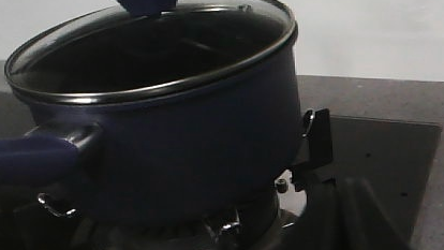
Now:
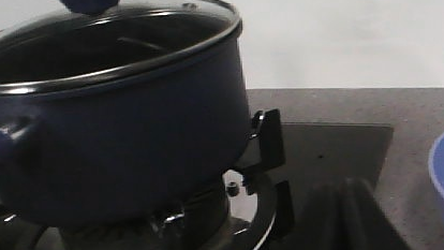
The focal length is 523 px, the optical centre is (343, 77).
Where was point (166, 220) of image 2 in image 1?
[223, 228]
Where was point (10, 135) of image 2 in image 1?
[75, 144]
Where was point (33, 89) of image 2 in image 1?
[96, 100]
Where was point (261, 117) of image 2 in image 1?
[311, 117]
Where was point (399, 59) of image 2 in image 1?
out of view
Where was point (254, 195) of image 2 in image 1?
[302, 192]
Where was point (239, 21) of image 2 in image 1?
[295, 26]
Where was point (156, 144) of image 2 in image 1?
[213, 153]
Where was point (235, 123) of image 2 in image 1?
[288, 130]
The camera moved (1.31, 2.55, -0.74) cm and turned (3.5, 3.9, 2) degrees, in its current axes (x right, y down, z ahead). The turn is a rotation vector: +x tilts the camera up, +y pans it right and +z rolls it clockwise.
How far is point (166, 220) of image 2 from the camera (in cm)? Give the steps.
Match in image 1: (223, 228)
Lens distortion: small
Corrected for the turn = (223, 228) rotated by (-3.5, -3.9, -2) degrees = (188, 271)
Disparity in y = 271 − 220 = 51 px
Pixels from centre = 271 − 77 = 194 px
Depth = (focal length × move down − pixels from centre × move ahead) ÷ disparity = (523 × 2.55 − 194 × (-0.74)) ÷ 51 = (1333.65 − (-143.56)) ÷ 51 = 1477.21 ÷ 51 = 29.0 cm
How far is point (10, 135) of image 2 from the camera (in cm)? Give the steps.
Match in image 1: (75, 144)
Lens distortion: small
Corrected for the turn = (75, 144) rotated by (-3.5, -3.9, -2) degrees = (28, 190)
Disparity in y = 190 − 135 = 55 px
Pixels from centre = 190 − 77 = 113 px
Depth = (focal length × move down − pixels from centre × move ahead) ÷ disparity = (523 × 2.55 − 113 × (-0.74)) ÷ 55 = (1333.65 − (-83.62)) ÷ 55 = 1417.27 ÷ 55 = 25.8 cm
